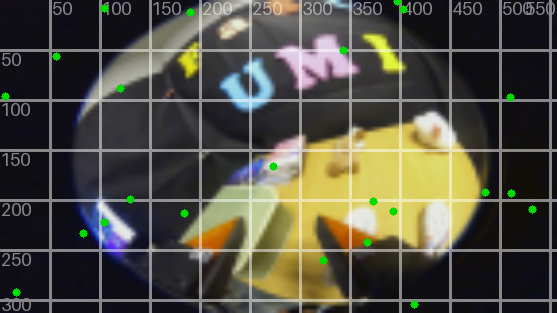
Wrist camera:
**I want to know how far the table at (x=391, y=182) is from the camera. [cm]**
The table at (x=391, y=182) sits about 33.8 cm away.

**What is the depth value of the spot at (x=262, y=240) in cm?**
27.2 cm.

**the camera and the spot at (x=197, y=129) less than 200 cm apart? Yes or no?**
Yes.

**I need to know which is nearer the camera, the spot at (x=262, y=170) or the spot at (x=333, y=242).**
The spot at (x=333, y=242), by the look of it.

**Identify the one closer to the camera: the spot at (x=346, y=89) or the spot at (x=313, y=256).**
The closer one is the spot at (x=313, y=256).

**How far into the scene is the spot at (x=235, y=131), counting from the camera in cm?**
The camera is 94.5 cm from the spot at (x=235, y=131).

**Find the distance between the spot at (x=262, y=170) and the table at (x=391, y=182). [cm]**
My estimate is 54.9 cm.

